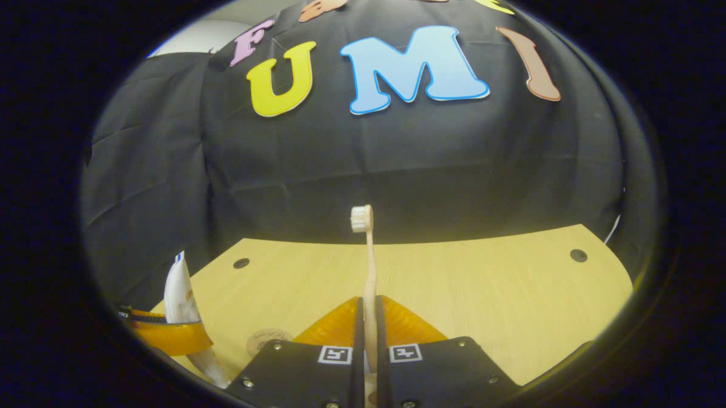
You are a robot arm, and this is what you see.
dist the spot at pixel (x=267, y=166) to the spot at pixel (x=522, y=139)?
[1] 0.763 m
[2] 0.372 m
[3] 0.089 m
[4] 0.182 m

1

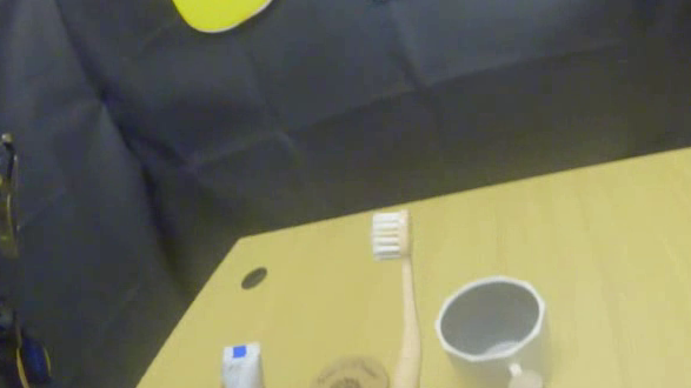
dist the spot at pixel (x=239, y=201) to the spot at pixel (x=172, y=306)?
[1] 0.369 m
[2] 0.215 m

1

